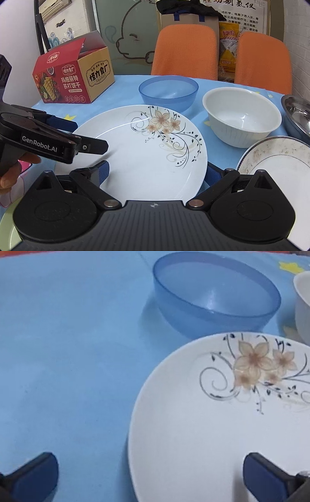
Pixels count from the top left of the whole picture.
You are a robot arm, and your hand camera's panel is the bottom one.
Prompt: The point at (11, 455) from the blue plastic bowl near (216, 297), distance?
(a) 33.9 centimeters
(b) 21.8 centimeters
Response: (b)

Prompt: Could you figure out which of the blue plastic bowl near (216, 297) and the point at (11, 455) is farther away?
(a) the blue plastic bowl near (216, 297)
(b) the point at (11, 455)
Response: (a)

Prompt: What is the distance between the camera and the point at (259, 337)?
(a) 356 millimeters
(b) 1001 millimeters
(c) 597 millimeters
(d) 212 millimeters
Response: (d)

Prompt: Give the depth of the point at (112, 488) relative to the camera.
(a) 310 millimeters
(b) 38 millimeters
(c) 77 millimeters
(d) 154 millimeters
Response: (d)

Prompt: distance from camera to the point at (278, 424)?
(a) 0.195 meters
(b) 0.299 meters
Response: (a)

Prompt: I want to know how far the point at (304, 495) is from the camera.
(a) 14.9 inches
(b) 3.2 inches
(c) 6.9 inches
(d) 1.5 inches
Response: (b)

